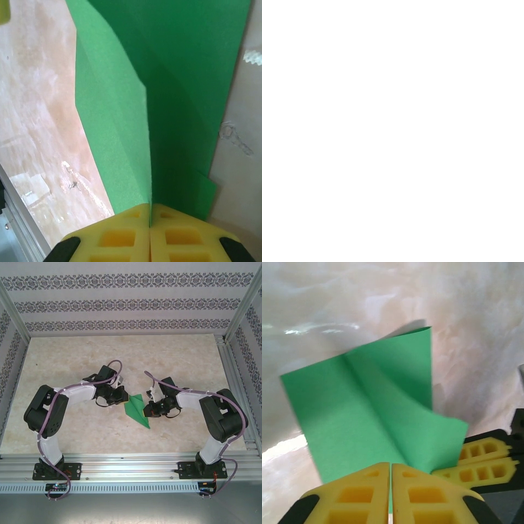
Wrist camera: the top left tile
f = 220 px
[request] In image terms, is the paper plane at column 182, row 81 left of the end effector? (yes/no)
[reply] No
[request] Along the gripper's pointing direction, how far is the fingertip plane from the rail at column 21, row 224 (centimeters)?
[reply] About 14.9cm
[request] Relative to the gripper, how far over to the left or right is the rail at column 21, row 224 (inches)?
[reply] Left: 7.3in
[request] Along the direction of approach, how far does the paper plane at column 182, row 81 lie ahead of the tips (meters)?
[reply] About 0.013m
